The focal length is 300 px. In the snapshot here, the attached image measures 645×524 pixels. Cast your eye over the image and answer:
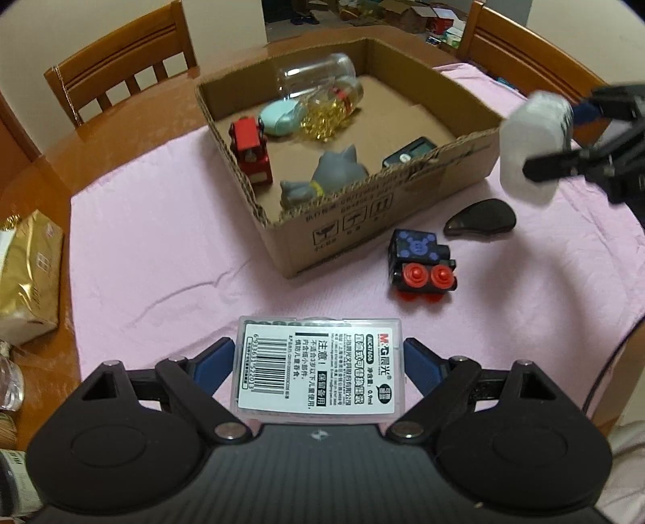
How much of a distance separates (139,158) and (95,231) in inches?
4.49

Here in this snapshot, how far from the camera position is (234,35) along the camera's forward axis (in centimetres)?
148.2

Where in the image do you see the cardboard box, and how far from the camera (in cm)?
[386, 202], 21.7 cm

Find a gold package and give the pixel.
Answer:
(28, 274)

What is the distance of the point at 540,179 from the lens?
0.136m

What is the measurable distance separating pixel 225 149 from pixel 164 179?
0.133 m

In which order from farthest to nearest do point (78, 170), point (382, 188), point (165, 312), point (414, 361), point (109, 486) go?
point (78, 170) → point (165, 312) → point (382, 188) → point (414, 361) → point (109, 486)

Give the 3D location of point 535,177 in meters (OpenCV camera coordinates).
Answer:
(0.129, -0.056, 0.139)

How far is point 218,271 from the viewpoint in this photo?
24.4 centimetres

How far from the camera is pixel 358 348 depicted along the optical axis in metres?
0.141

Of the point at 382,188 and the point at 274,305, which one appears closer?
the point at 382,188

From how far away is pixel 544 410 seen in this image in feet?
0.181

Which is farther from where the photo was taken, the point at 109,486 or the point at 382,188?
the point at 382,188

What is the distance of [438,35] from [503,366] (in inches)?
138.55

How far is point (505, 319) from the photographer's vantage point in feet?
0.715

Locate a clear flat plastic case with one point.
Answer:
[318, 367]

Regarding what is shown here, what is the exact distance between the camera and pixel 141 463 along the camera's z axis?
0.043 meters

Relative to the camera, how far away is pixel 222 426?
61 millimetres

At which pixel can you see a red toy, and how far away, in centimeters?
(249,149), 22.6 centimeters

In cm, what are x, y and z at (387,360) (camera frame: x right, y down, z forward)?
(3.3, 4.3, 13.8)

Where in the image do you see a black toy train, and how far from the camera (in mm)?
[421,262], 215 mm

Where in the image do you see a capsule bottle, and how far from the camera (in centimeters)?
(330, 109), 27.3 centimeters

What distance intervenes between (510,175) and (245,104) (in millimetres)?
315
